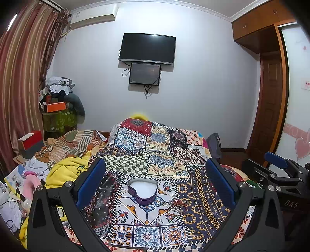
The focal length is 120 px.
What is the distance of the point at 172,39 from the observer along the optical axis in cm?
131.3

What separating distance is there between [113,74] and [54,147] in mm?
1223

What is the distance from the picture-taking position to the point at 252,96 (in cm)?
164.3

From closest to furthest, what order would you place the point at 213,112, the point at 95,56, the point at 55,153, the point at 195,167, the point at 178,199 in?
the point at 178,199 < the point at 195,167 < the point at 55,153 < the point at 95,56 < the point at 213,112

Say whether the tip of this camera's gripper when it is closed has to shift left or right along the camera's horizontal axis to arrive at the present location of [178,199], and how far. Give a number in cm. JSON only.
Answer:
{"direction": "right", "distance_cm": 7.7}

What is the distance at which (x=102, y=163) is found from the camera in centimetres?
10.3

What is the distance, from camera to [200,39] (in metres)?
1.37

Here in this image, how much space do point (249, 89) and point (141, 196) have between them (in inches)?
92.59

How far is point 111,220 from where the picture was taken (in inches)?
9.39

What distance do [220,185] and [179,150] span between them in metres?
0.76

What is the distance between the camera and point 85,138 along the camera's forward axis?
998 mm

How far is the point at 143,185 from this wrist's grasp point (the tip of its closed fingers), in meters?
0.29

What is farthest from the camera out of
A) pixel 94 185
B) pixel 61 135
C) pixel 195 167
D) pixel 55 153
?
pixel 61 135

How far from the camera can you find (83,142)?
36.52 inches

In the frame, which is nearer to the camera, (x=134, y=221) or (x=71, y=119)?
(x=134, y=221)

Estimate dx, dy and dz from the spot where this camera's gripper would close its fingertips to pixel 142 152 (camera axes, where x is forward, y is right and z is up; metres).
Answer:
(0.571, -0.080, -0.130)

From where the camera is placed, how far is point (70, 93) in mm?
1294

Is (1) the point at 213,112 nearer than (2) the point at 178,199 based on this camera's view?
No

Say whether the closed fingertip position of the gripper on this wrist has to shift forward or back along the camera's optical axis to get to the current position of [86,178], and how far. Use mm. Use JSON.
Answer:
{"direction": "back", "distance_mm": 57}

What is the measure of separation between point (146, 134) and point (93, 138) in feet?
1.78

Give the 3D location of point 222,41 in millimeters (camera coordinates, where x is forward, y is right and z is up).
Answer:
(1364, 1117, 1379)

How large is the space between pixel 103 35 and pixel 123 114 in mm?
1307

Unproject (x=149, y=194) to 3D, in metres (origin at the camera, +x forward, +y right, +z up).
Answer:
(0.326, -0.020, -0.218)

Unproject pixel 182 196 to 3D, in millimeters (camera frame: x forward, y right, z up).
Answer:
(352, 92, -249)

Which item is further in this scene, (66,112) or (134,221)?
(66,112)

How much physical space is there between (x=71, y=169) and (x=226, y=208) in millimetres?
645

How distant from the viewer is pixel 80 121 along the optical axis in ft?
5.41
